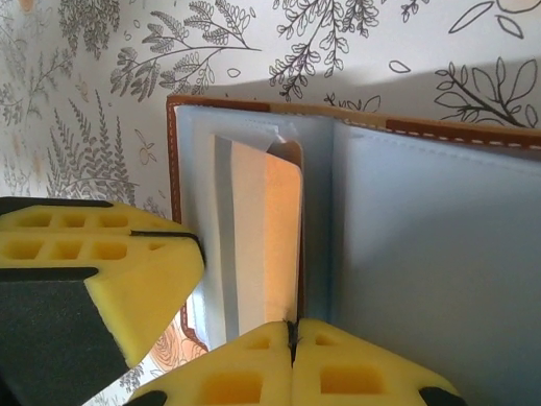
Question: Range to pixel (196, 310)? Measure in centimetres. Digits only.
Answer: 16.6

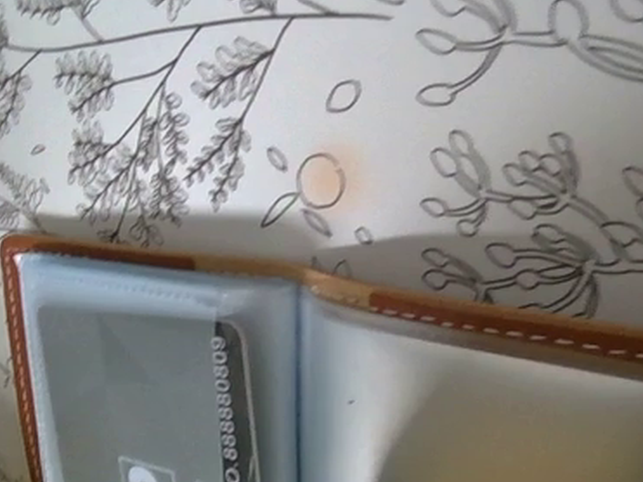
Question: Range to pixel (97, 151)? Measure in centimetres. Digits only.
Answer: 14.3

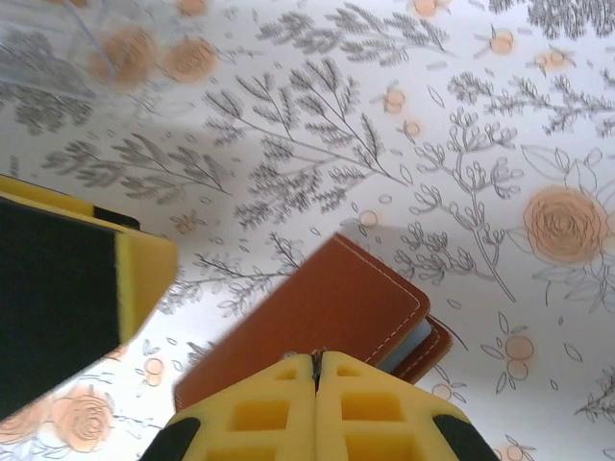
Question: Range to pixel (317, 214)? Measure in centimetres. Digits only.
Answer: 19.5

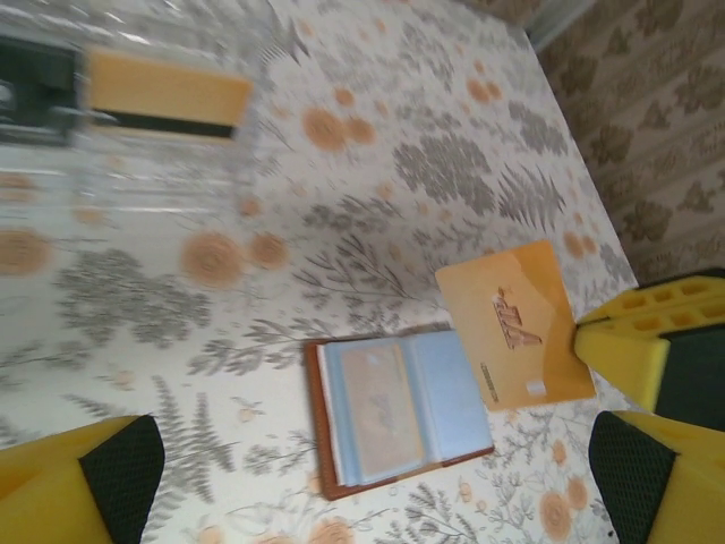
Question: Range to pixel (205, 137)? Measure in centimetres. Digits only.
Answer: 29.7

